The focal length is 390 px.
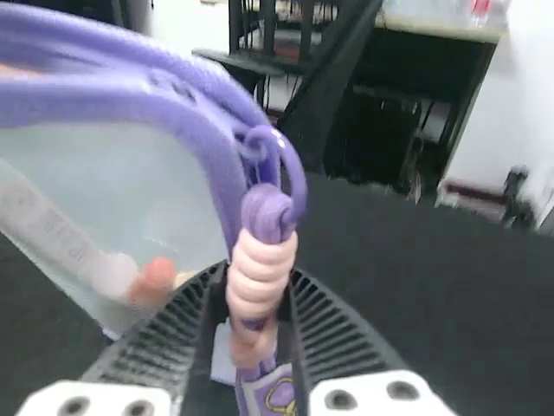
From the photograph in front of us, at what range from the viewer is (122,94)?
10.1 cm

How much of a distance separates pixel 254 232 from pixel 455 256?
0.28 metres

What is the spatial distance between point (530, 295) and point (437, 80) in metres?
1.35

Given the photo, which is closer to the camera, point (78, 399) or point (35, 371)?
point (78, 399)

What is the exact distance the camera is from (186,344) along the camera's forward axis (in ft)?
0.30

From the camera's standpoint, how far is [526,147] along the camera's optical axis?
1.57 meters

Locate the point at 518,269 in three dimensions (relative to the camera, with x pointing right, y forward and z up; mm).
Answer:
(206, 329, -55)

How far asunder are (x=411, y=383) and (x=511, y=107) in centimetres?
174.7

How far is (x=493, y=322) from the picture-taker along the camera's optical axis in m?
0.28

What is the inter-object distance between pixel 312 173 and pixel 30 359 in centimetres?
29.7

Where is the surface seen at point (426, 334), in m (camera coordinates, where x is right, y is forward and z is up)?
(0.107, 0.272, -0.090)

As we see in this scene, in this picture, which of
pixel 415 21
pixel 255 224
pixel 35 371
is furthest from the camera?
pixel 415 21

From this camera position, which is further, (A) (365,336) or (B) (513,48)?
(B) (513,48)

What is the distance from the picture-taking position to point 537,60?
1393 millimetres

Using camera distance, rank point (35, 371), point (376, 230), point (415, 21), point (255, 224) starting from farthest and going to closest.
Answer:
point (415, 21) → point (376, 230) → point (35, 371) → point (255, 224)

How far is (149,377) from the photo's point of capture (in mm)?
82

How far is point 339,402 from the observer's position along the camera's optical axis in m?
0.08

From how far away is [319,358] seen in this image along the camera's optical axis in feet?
0.30

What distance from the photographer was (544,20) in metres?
1.32

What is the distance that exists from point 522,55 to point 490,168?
1.584 feet

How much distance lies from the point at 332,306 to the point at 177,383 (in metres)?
0.04

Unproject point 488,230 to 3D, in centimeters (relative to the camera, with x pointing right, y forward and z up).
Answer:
(20.3, 36.9, -2.5)

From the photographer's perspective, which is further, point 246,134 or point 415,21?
point 415,21
